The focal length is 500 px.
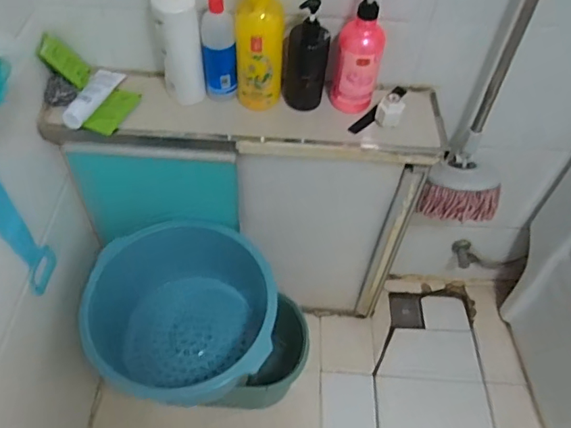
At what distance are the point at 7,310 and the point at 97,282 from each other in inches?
7.68

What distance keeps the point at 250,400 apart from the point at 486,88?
2.643 feet

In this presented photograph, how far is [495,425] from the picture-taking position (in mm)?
1309

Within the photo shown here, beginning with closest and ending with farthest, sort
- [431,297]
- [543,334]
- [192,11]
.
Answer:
[192,11]
[543,334]
[431,297]

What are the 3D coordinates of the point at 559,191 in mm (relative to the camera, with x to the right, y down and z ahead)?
(597, -50, 1110)

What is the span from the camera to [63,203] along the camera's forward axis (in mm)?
1003

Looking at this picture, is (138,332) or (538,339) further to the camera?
(538,339)

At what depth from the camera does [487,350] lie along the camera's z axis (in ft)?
4.662

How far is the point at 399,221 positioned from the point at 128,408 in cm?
79.9

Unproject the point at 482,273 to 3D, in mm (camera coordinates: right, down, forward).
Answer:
(562, 171, 1443)

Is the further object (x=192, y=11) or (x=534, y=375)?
(x=534, y=375)

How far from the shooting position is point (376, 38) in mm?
815

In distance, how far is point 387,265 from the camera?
1222mm

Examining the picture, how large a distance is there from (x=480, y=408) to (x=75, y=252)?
1.095 m

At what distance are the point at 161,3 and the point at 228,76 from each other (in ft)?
0.552

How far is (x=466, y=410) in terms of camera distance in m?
1.335

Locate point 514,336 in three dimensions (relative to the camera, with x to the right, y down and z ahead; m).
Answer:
(0.637, 0.342, 1.414)

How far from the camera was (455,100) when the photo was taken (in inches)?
38.16

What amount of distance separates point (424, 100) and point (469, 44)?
12.4 cm

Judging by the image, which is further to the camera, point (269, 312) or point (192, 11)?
point (269, 312)

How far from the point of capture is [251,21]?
0.800 meters

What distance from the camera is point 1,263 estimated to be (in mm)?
783

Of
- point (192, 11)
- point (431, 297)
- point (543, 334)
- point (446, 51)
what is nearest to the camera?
point (192, 11)
